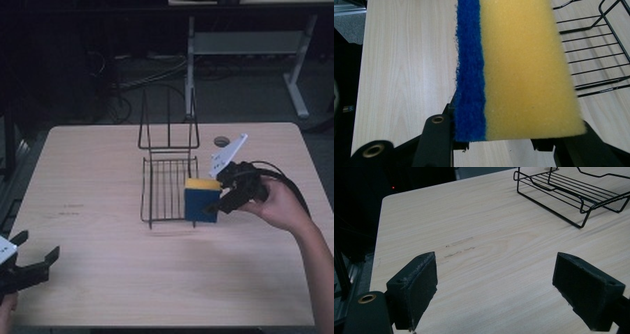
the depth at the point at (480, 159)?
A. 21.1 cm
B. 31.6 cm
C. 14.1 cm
A
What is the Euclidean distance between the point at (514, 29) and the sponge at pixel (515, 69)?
2.0 cm.
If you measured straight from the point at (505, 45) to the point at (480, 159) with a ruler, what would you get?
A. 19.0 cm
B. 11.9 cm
A
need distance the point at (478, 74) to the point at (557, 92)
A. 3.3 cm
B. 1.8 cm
A
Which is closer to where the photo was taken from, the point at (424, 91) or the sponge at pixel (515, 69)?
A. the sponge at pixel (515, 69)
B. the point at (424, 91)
A
